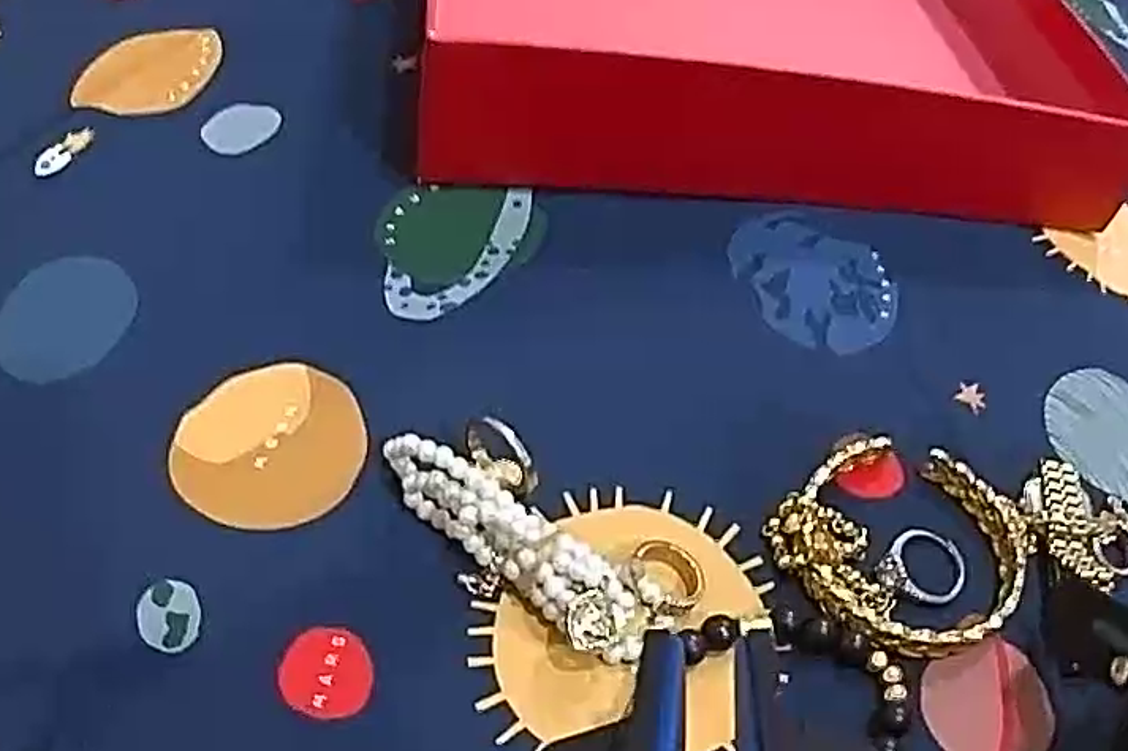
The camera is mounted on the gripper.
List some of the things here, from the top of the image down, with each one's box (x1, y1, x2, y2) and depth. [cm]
silver ring: [464, 416, 538, 498]; 21.9 cm
white pearl bracelet: [383, 433, 679, 664]; 19.2 cm
gold bracelet: [764, 435, 1035, 659]; 21.9 cm

